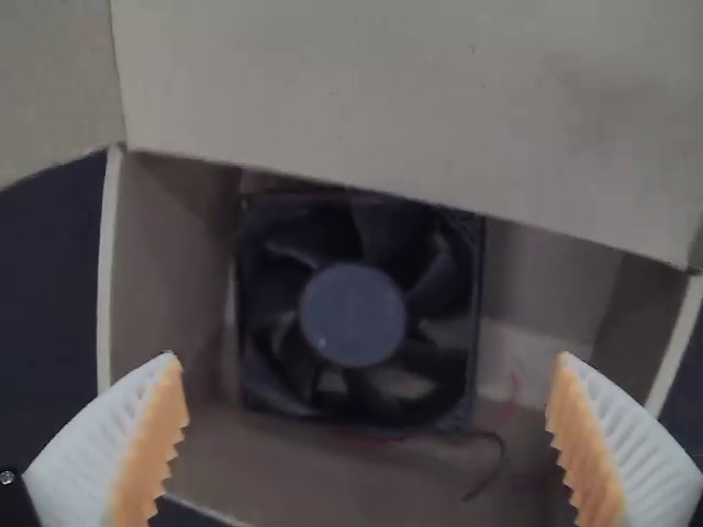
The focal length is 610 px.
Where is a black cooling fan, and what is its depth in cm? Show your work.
Location: (354, 313)
Endpoints: (240, 303), (478, 315)
Apparent span = sqrt((478 - 240)^2 + (315 - 303)^2) = 238 px
Physical span: about 9.7 cm
Distance from the camera = focal length * physical span / apparent span = 610 * 9.7 / 238 = 24.9 cm
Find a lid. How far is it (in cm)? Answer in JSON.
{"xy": [417, 99], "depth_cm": 13.6}
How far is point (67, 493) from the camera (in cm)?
8.6
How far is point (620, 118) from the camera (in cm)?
12.1
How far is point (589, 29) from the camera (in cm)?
11.2
